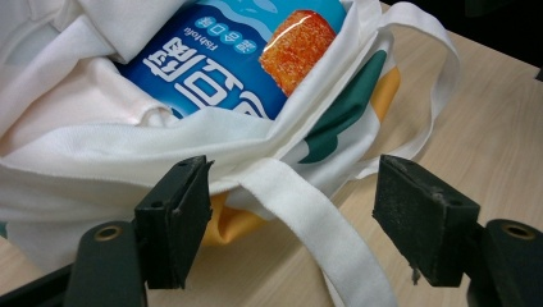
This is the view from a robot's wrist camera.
point (329, 196) distance to camera = 8.8 inches.
point (365, 136) z distance from camera = 8.9 inches.
camera depth of point (418, 207) = 3.0 inches.
extra camera distance point (18, 55) compared to point (411, 165) = 3.1 inches.
point (279, 248) z-depth = 7.8 inches.
distance camera to point (366, 40) = 8.7 inches.
